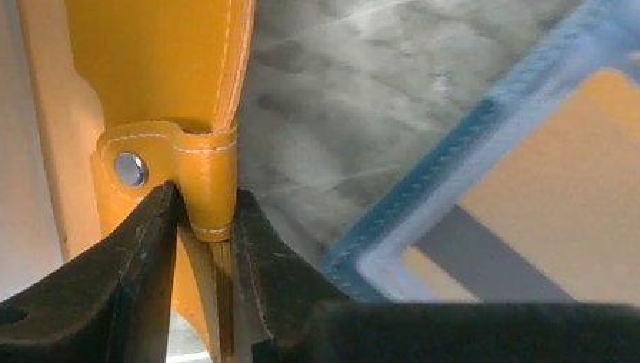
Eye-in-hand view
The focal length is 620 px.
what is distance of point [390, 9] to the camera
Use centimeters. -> about 13 cm
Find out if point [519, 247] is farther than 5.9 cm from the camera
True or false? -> true
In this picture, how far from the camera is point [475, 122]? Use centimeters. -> about 13 cm
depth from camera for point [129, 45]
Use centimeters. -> about 13 cm
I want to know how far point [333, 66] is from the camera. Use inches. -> about 5 in
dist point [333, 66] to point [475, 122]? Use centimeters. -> about 3 cm
